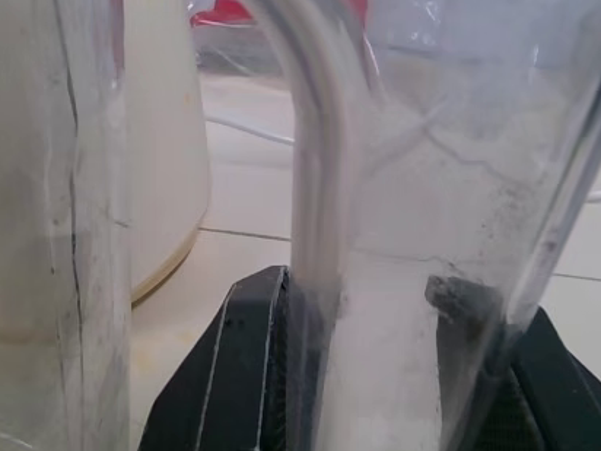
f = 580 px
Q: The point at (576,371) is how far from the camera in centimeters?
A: about 6.9 centimeters
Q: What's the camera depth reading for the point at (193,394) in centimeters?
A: about 6.3 centimeters
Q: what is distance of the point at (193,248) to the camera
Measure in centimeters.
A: about 25.4 centimeters
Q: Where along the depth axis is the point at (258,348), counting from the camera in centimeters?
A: about 6.9 centimeters
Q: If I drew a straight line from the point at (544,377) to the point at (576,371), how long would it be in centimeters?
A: about 0.4 centimeters
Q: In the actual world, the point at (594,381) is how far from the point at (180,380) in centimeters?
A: about 4.9 centimeters
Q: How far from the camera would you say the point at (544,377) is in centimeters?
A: about 6.8 centimeters
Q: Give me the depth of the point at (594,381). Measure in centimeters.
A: about 6.8 centimeters
